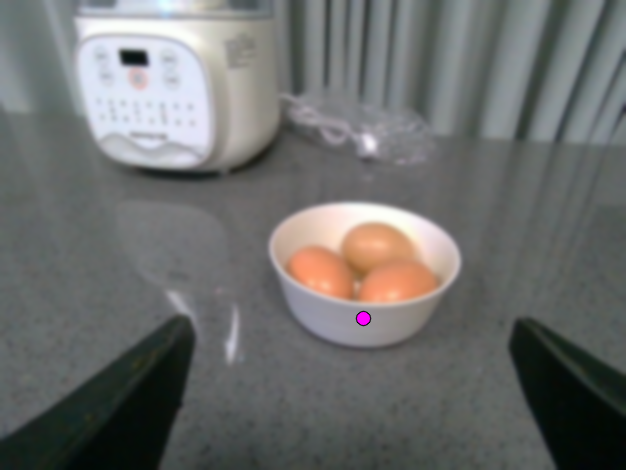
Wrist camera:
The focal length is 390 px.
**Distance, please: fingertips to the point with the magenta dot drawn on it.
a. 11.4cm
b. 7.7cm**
a

